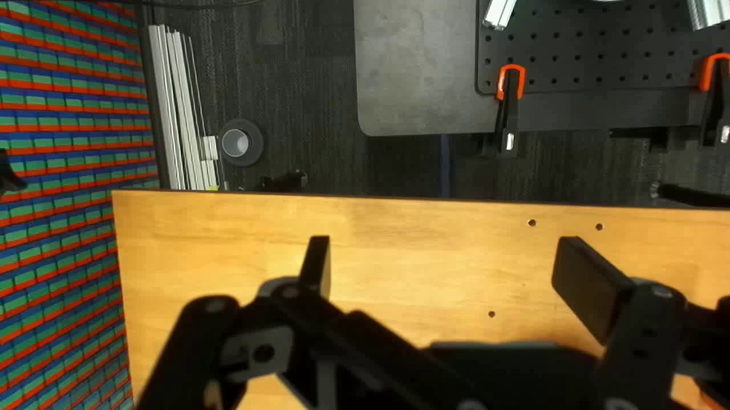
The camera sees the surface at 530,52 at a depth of 49 cm.
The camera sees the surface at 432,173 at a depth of 133 cm.
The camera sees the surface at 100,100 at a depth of 107 cm.
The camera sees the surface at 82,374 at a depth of 97 cm.
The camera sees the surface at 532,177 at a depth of 129 cm.
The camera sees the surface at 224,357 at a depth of 9 cm.
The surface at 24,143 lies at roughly 85 cm from the camera.
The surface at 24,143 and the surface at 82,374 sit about 53 cm from each other.
